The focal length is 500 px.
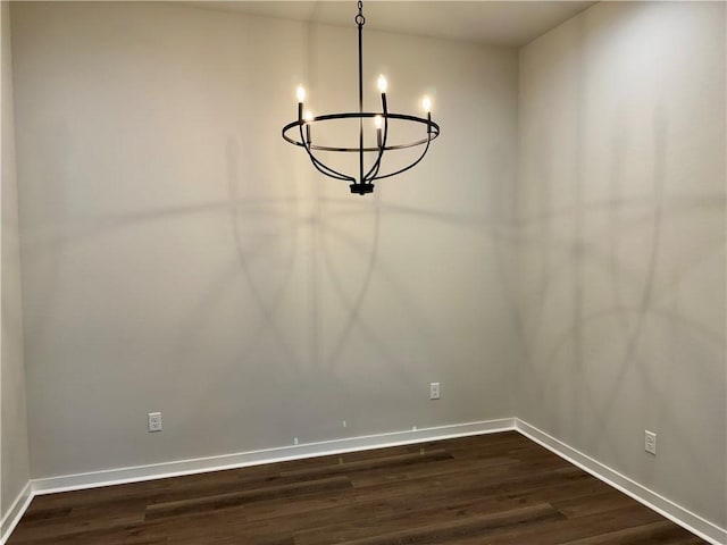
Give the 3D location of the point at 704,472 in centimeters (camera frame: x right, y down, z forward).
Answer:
(170, 100, 249)

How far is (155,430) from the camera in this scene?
316 centimetres

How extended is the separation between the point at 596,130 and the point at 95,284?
3.22 meters

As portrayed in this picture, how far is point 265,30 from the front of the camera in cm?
325

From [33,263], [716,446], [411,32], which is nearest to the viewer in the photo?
[716,446]

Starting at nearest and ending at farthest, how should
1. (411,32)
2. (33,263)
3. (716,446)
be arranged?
(716,446)
(33,263)
(411,32)

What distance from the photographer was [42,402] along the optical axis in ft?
9.75

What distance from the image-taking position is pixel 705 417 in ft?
8.13

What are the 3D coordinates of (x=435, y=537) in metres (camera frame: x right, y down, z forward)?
(0.36, 1.33, 2.51)

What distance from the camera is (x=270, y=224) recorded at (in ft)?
10.9

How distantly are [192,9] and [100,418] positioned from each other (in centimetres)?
259

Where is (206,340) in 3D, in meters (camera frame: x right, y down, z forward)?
(-1.02, 0.44, 3.24)

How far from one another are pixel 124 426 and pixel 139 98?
6.64 ft

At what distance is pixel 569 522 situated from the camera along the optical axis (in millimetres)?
2635

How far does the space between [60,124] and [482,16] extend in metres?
2.70

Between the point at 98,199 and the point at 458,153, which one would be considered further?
the point at 458,153

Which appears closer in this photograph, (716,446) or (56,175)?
(716,446)

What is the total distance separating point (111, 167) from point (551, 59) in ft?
9.86

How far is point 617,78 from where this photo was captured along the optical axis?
9.68ft

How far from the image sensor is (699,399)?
2.51 meters

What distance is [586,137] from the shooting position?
3201 mm

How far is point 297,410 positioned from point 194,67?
2.33m

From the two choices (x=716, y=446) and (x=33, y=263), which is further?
(x=33, y=263)
